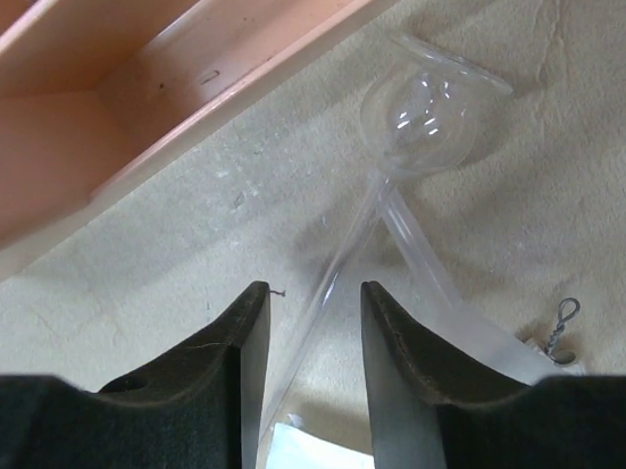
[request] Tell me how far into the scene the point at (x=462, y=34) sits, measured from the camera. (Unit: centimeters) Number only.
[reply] 13.5
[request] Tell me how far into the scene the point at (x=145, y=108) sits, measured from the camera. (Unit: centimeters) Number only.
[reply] 14.8
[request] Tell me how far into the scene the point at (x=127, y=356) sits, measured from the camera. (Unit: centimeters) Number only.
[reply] 19.0
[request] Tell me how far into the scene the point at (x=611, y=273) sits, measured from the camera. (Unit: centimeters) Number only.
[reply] 15.0
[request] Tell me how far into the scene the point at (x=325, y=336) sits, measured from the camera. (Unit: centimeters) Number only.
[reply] 17.3
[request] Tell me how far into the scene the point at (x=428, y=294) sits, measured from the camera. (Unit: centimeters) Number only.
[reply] 16.2
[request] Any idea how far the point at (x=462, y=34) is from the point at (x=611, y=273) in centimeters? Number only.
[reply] 8.6
